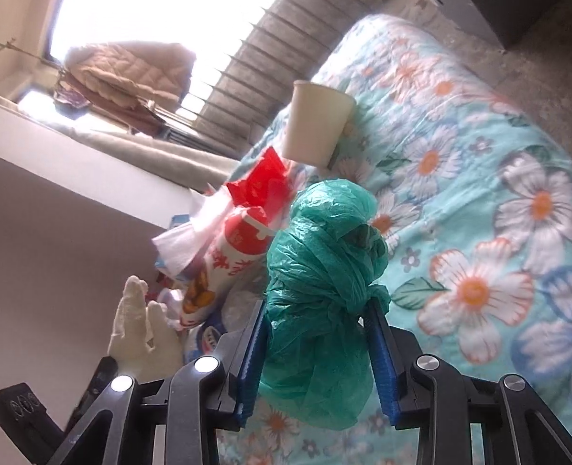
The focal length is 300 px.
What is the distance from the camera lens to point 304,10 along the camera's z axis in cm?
163.2

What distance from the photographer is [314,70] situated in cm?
201.1

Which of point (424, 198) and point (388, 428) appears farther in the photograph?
point (424, 198)

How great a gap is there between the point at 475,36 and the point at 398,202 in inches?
42.01

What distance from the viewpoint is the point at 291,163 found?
392 mm

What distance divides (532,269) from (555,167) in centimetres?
6.7

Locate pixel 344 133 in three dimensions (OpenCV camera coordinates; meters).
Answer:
(0.064, -0.111, 0.312)

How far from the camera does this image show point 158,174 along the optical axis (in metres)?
1.380

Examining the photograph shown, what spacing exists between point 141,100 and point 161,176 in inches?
26.06

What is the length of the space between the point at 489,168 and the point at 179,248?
0.885 ft

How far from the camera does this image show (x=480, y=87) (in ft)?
0.589

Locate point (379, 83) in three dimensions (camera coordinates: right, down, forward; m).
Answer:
(0.099, -0.166, 0.285)

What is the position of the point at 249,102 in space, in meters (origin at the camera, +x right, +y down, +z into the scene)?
(-0.320, -1.058, 2.240)

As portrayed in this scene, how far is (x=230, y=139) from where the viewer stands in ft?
8.299

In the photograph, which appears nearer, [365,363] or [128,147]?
[365,363]

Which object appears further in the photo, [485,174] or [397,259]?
[397,259]

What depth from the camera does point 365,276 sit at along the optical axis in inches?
4.68

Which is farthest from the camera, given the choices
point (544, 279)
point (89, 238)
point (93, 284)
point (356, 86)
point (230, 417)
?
point (93, 284)

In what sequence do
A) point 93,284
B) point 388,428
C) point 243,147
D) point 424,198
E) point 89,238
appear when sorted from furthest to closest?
1. point 243,147
2. point 93,284
3. point 89,238
4. point 424,198
5. point 388,428

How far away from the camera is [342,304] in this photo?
0.110 m

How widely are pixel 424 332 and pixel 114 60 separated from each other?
7.105 ft

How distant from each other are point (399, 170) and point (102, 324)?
167.9 centimetres

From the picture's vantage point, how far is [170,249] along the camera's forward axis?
27.5 cm
